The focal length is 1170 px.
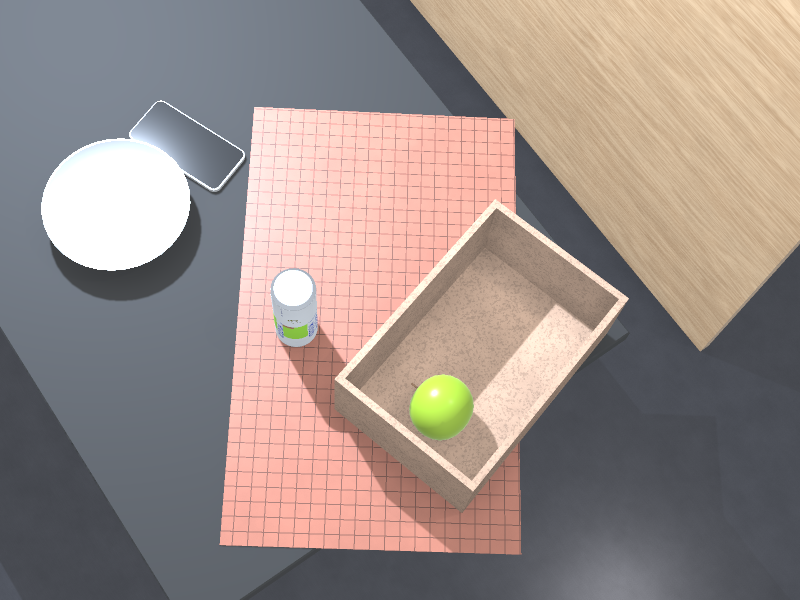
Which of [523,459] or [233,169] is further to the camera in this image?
[523,459]

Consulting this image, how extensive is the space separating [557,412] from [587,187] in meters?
0.427

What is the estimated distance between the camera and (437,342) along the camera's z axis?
1.466 meters

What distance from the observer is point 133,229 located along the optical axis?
1.501m

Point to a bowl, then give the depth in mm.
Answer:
(115, 204), 1513 mm

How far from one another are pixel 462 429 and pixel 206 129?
0.534 meters

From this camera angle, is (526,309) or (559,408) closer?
(526,309)

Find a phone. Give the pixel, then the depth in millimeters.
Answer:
(189, 145), 1546 millimeters

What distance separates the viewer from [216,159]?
5.053 feet

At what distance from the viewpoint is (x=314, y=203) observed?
153.2 cm

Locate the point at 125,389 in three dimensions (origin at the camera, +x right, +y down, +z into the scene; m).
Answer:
(-0.336, 0.110, 1.427)

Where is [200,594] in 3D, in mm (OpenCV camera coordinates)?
(-230, 339, 1342)

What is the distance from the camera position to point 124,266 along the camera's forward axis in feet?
4.769

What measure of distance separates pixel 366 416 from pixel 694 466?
930 mm

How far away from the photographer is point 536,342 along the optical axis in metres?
1.473

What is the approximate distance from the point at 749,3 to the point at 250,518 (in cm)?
90.5

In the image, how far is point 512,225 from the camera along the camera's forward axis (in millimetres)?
1416

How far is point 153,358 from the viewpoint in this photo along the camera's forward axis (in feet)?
4.735
